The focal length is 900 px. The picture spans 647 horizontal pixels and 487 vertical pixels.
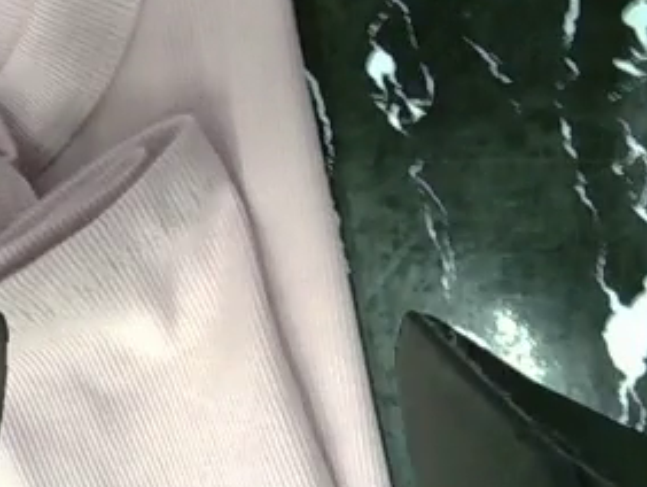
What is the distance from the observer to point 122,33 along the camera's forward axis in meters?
0.202

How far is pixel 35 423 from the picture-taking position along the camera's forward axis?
214 mm

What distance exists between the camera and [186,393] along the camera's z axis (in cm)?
22.7

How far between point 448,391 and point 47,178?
12.9cm

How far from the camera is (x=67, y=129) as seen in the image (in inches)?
8.36

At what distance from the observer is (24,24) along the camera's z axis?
206 mm

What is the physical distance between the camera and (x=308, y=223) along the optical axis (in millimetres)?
210

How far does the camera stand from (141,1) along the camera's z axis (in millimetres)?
199

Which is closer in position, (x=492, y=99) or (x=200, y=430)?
(x=492, y=99)

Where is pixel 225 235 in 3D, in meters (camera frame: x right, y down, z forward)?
(-0.023, -0.002, 0.210)

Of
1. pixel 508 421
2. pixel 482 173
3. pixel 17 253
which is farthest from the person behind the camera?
pixel 482 173

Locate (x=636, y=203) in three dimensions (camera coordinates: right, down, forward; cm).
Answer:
(6.9, -0.9, 20.9)

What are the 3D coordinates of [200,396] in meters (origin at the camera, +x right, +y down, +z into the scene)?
(-0.031, 0.039, 0.227)

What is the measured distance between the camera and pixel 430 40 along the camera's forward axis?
203mm

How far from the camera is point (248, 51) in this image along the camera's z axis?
20.1 centimetres

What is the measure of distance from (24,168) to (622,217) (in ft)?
0.460

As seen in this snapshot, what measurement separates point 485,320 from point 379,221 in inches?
1.38

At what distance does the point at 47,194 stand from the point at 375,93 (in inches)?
3.24

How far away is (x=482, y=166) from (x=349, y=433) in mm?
74

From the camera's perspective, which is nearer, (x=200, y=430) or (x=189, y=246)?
(x=189, y=246)

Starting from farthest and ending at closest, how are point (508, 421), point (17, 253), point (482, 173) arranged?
point (482, 173) > point (17, 253) > point (508, 421)

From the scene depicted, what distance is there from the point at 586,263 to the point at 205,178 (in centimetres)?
9.0
